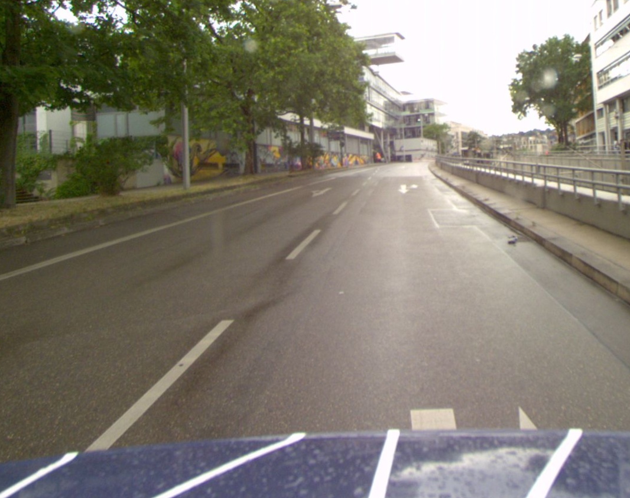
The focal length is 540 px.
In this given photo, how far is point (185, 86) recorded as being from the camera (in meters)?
18.9

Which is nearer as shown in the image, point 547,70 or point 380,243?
point 380,243

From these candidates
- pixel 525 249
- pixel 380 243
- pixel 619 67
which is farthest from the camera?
pixel 619 67

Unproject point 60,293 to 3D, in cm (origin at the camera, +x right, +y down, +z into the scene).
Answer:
(-330, 51, 798)

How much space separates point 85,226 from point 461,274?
10.4m

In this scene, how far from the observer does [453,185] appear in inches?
862

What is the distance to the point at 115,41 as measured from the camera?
2152cm

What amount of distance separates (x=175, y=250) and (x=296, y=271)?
11.6ft

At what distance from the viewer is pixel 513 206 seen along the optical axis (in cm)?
1303

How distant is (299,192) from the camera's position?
24089 mm

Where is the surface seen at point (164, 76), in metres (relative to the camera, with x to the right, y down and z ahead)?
(-4.93, -5.85, 18.33)

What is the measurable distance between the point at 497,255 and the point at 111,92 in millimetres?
13947

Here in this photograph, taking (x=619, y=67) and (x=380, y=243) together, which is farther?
(x=619, y=67)

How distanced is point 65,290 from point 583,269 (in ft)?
22.4

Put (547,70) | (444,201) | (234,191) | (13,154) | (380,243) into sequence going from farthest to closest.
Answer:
(547,70) → (234,191) → (444,201) → (13,154) → (380,243)

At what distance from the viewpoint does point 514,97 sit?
73.1 meters

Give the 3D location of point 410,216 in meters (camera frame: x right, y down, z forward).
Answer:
(2.51, -0.85, 13.64)

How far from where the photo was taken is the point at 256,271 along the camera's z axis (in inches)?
331

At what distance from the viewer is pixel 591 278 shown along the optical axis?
5949 mm

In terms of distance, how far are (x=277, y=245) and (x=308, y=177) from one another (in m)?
25.9

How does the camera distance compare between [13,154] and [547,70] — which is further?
[547,70]

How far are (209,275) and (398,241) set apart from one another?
3.62 meters

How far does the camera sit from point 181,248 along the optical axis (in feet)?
36.1
